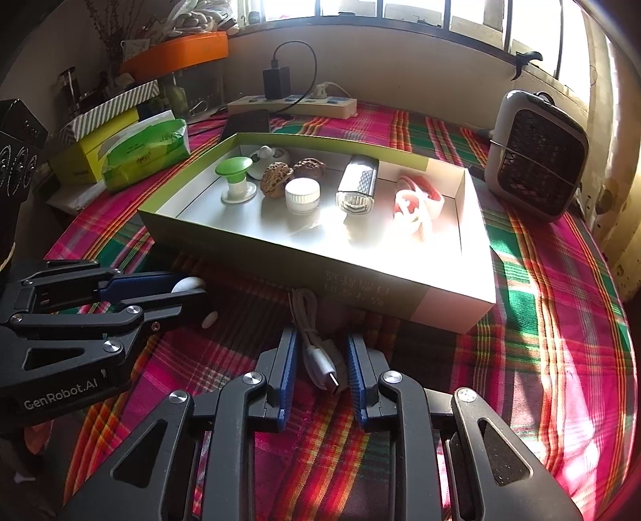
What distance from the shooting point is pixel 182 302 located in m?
0.110

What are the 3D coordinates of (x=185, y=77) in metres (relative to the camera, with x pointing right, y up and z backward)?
(-0.295, 0.424, -0.360)

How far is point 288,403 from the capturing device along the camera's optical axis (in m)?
0.076

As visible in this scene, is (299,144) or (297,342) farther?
(299,144)

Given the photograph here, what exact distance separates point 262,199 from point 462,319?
0.177 meters

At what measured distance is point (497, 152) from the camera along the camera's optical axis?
187 mm

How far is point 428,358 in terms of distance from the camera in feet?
0.383

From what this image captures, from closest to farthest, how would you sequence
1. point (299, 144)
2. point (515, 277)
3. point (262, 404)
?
point (262, 404) → point (515, 277) → point (299, 144)

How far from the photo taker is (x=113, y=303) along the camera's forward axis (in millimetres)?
101

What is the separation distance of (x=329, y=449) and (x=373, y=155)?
22.3cm

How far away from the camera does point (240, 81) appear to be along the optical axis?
470mm

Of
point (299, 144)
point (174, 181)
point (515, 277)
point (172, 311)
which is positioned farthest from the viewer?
point (299, 144)

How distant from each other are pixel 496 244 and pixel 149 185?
381mm

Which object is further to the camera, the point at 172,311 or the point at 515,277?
the point at 515,277

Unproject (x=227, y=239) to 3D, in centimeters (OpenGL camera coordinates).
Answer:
(-5.1, 1.6, -13.0)

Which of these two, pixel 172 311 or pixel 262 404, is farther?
pixel 172 311

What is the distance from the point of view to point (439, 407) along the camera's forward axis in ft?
0.208

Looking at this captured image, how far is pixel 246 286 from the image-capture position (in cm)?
14.8

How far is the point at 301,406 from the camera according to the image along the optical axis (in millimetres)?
104

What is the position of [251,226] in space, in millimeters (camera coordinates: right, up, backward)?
(-51, 33, -182)

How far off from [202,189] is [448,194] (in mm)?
237

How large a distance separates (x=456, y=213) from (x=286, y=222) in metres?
0.148
